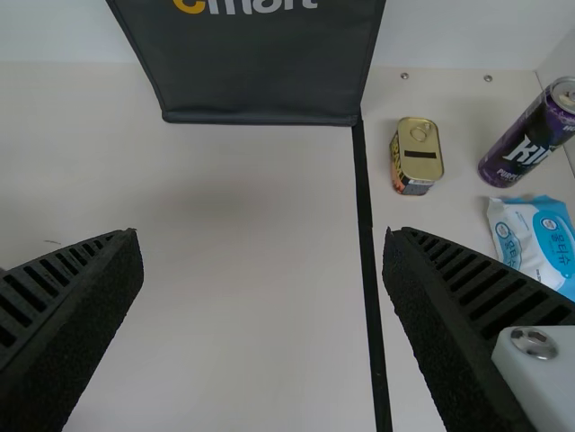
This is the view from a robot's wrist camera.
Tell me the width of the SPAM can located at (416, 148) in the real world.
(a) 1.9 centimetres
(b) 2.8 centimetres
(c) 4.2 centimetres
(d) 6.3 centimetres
d
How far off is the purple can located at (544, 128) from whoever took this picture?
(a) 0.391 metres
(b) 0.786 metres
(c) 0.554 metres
a
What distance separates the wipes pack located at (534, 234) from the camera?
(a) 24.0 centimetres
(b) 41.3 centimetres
b
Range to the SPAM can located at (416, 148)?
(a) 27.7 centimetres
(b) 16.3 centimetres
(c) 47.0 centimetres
c
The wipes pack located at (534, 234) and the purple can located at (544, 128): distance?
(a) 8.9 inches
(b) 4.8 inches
b
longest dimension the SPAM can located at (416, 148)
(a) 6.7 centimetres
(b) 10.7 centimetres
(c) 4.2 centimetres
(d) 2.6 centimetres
b
